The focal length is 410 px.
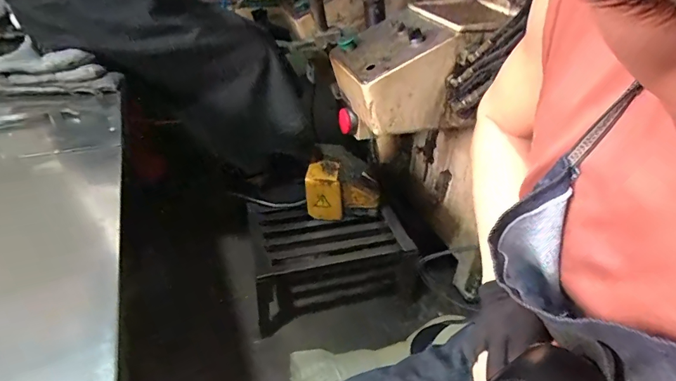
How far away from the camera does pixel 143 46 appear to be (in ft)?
3.17

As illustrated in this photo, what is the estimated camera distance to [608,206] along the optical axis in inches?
9.82

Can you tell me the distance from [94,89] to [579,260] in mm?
930

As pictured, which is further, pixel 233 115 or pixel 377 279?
pixel 377 279

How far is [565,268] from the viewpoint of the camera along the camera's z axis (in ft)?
0.95

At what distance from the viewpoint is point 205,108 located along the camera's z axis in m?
1.21

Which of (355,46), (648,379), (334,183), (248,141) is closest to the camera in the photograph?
(648,379)

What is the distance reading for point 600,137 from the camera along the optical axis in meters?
0.25

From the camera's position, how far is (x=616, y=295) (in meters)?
0.25

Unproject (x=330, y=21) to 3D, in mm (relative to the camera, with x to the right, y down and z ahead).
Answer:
(-22, -506, 1241)

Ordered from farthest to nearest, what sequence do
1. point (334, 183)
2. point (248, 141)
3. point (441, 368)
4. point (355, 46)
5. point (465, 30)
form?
point (248, 141)
point (334, 183)
point (355, 46)
point (465, 30)
point (441, 368)

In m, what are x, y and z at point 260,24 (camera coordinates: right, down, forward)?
(-0.317, -0.677, 1.686)

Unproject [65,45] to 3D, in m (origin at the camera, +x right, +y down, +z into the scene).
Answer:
(-0.566, -0.301, 0.857)

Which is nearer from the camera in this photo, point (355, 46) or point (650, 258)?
point (650, 258)

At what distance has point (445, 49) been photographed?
83.9 cm

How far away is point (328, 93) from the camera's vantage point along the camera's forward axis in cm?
153.5

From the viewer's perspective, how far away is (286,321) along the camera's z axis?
4.180 feet

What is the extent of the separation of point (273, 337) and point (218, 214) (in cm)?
40.7

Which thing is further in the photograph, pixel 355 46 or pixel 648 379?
pixel 355 46

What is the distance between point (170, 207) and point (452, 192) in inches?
33.53

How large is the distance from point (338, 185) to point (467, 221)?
422 mm

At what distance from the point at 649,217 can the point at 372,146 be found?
1092mm

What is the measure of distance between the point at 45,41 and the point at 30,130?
10.02 inches
